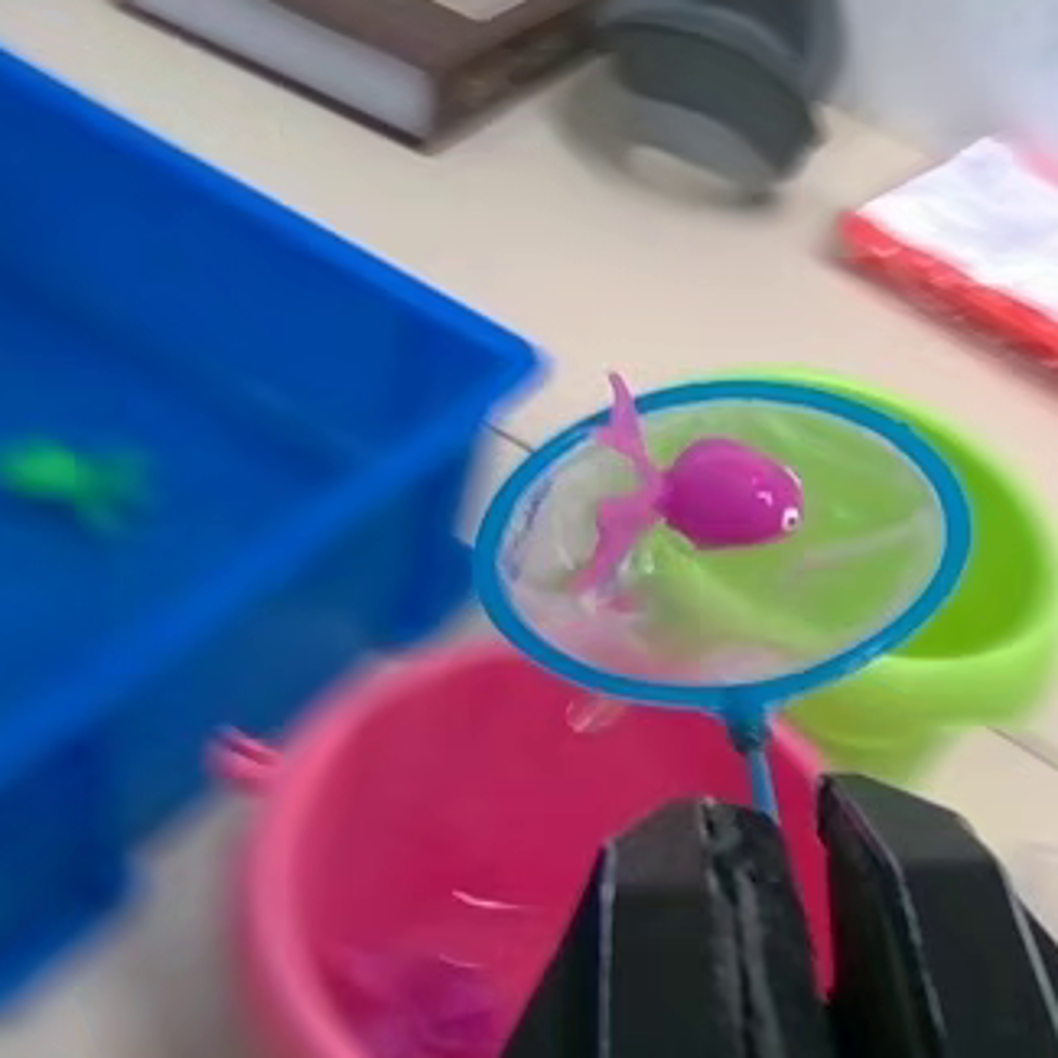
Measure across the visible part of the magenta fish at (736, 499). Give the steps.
Physical size ≈ 2.5 cm
Endpoints: (639, 486), (803, 508)
Size in the image = √((803 − 639)² + (508 − 486)²) = 165 px
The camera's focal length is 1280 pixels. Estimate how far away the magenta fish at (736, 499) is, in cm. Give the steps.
Distance = focal length × physical size ÷ size in the image = 1280 × 2.5 ÷ 165 = 19.4 cm
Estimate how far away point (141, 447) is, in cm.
35.3
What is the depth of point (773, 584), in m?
0.181
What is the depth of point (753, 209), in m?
0.586
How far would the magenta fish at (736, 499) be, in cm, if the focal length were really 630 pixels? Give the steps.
Distance = focal length × physical size ÷ size in the image = 630 × 2.5 ÷ 165 = 9.5 cm
